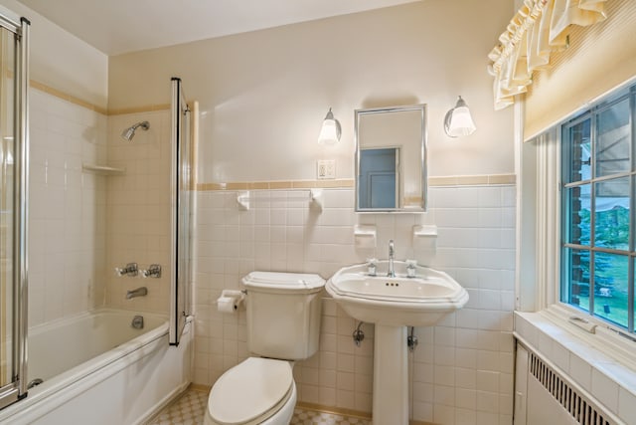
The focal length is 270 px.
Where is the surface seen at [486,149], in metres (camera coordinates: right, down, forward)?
(0.89, -0.33, 1.46)

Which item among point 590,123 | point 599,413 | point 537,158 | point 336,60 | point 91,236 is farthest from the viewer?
point 91,236

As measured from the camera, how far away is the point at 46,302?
1659 millimetres

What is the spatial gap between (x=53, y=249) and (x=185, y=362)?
42.6 inches

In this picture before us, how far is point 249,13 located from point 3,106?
4.12 feet

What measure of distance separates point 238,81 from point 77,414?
188 cm

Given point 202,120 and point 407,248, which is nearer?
point 407,248

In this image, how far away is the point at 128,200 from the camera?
78.0 inches

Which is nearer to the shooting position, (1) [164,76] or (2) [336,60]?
(2) [336,60]

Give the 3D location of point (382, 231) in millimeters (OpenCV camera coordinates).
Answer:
(365, 107, 1562)

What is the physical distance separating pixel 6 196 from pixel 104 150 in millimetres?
1222

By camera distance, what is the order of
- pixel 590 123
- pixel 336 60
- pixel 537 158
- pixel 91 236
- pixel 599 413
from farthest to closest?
pixel 91 236 → pixel 336 60 → pixel 537 158 → pixel 590 123 → pixel 599 413

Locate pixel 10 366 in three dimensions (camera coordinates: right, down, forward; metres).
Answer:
(-1.06, 0.53, 0.95)

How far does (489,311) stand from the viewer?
1.44m

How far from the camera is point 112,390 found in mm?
1303

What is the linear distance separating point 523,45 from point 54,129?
2572 millimetres

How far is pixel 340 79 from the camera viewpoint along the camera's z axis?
5.34ft

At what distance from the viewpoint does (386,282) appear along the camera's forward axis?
1433 millimetres

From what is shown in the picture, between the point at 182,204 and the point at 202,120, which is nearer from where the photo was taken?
the point at 182,204

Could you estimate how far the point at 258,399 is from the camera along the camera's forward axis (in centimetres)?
112

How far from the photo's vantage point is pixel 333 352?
1615 mm

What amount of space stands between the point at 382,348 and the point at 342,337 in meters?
0.35

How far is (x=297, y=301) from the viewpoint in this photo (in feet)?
4.84
